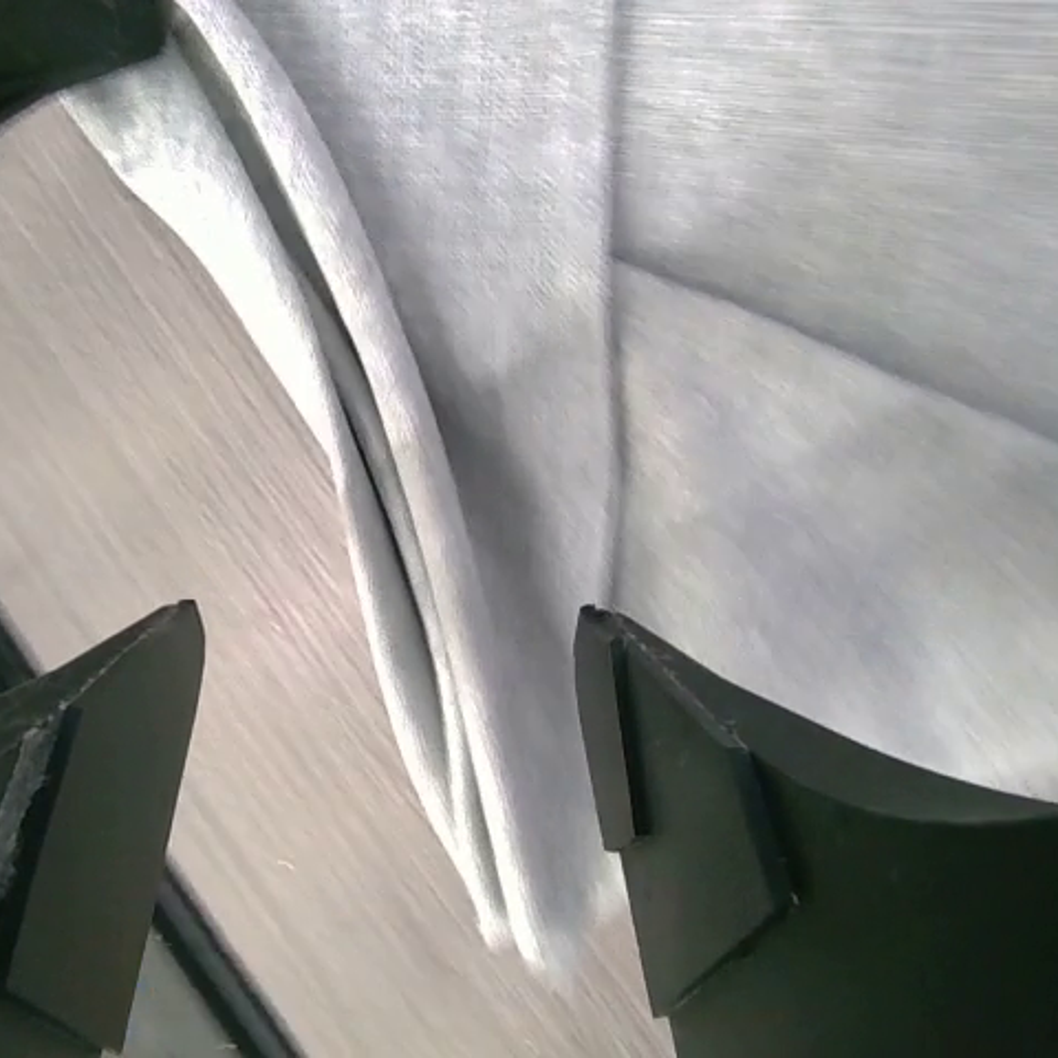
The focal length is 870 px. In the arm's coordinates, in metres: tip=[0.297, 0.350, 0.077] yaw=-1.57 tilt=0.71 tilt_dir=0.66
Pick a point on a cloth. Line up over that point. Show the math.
Cloth: at (682, 314)
Where the gripper would land: (479, 559)
Gap right in the picture: about 0.034 m
Gap up in the picture: about 0.051 m
Picture right, in the arm's axes = (cos(yaw), sin(yaw)) = (cos(-1.57), sin(-1.57)) = (0.001, -1.000)
Picture up, in the arm's axes = (-sin(yaw), cos(yaw)) = (1.000, 0.001)
Move = gap right * picture right + gap up * picture up = 0.034 * (0.001, -1.000) + 0.051 * (1.000, 0.001) = (0.051, -0.034) m
Target = tip + move = (0.297, 0.350) + (0.051, -0.034) = (0.348, 0.316) m
Length of the move = sqrt(0.051^2 + (-0.034)^2) = 0.061 m
Lined up to begin with (within 0.02 m)? 0.061 >= 0.02, so no
